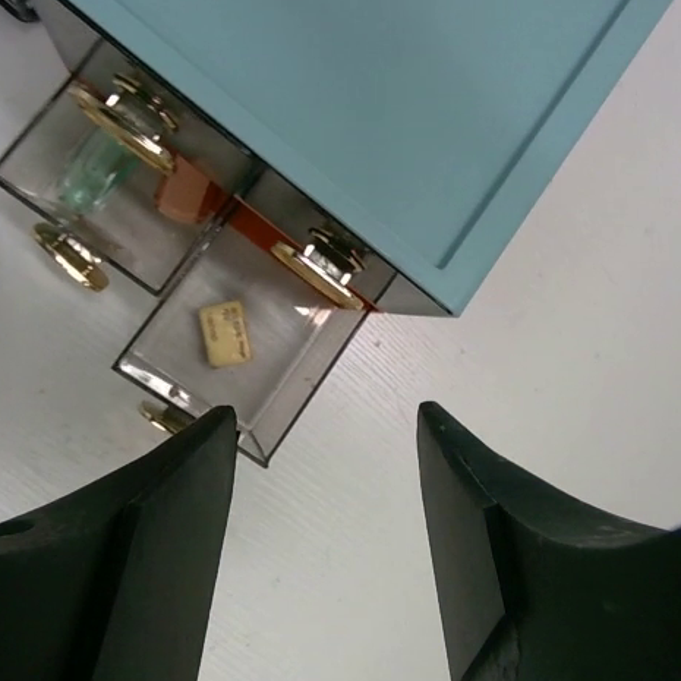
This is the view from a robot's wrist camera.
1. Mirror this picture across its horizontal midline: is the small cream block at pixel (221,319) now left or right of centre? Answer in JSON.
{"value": "left"}
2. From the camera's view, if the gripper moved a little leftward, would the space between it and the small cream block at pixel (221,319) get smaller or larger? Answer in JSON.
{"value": "smaller"}
